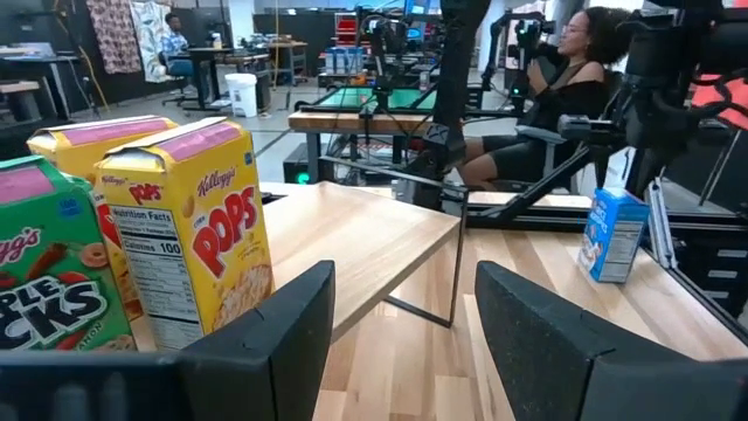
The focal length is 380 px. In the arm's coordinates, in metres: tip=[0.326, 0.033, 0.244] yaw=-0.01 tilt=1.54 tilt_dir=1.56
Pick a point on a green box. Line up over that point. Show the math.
Green box: at (53, 275)
Where the gripper would land: below the picture
Gap right in the picture: about -0.141 m
Gap up in the picture: about 0.036 m
Picture right, in the arm's axes = (cos(yaw), sin(yaw)) = (cos(-0.01), sin(-0.01)) = (1.000, -0.010)
Picture up, in the arm's axes = (-sin(yaw), cos(yaw)) = (0.010, 1.000)
Move = gap right * picture right + gap up * picture up = -0.141 * (1.000, -0.010) + 0.036 * (0.010, 1.000) = (-0.141, 0.037) m
Goal = tip + move = (0.326, 0.033) + (-0.141, 0.037) = (0.185, 0.070) m
Distance to move = sqrt((-0.141)^2 + 0.037^2) = 0.146 m
Already lined up (within 0.02 m)? 0.146 >= 0.02, so no
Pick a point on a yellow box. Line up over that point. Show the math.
Yellow box: at (187, 234)
Where the gripper would land: below the picture
Gap right in the picture: about -0.103 m
Gap up in the picture: about 0.070 m
Picture right, in the arm's axes = (cos(yaw), sin(yaw)) = (cos(-0.01), sin(-0.01)) = (1.000, -0.010)
Picture up, in the arm's axes = (-sin(yaw), cos(yaw)) = (0.010, 1.000)
Move = gap right * picture right + gap up * picture up = -0.103 * (1.000, -0.010) + 0.070 * (0.010, 1.000) = (-0.102, 0.071) m
Goal = tip + move = (0.326, 0.033) + (-0.102, 0.071) = (0.224, 0.104) m
Distance to move = sqrt((-0.102)^2 + 0.071^2) = 0.124 m
Already lined up (within 0.02 m)? 0.124 >= 0.02, so no
